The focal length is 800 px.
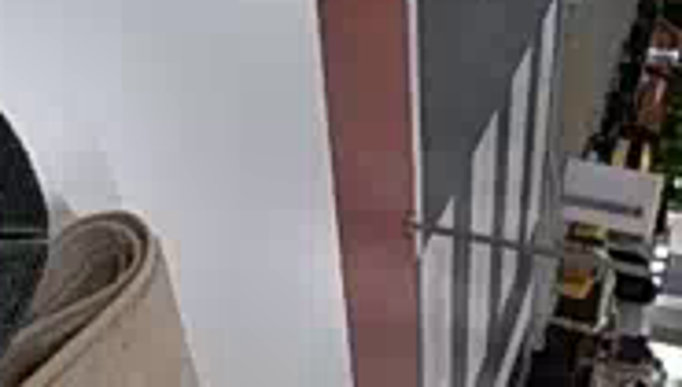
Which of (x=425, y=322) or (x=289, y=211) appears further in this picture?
(x=425, y=322)

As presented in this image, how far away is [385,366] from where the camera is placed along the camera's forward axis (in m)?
3.987

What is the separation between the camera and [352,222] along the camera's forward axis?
319.1 centimetres

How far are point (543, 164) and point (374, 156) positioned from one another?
13.830 ft

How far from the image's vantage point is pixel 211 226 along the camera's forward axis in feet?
1.572

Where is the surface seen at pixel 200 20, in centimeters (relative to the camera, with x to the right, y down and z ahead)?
(-7.5, -9.2, 43.0)

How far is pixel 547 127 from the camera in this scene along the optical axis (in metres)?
7.045

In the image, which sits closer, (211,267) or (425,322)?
(211,267)

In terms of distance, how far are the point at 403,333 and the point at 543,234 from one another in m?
3.973

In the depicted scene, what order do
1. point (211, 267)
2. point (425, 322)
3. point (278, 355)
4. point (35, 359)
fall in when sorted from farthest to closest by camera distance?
1. point (425, 322)
2. point (278, 355)
3. point (211, 267)
4. point (35, 359)

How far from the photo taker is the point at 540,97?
6.428 meters

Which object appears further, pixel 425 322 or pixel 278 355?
pixel 425 322

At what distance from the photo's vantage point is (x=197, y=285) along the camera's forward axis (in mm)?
477

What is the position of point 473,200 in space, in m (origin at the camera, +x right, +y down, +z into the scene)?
(0.821, 0.052, 4.999)

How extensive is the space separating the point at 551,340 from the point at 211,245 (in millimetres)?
9423

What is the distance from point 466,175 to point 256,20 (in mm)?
4368

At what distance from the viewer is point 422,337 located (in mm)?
4510

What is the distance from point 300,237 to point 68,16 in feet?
0.962

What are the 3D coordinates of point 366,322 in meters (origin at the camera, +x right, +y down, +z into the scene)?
(0.115, 0.584, 3.580)

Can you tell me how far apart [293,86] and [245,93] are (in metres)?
0.059

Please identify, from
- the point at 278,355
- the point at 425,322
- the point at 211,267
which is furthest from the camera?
the point at 425,322

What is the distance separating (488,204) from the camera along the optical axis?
17.917 ft

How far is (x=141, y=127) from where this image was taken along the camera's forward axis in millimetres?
400
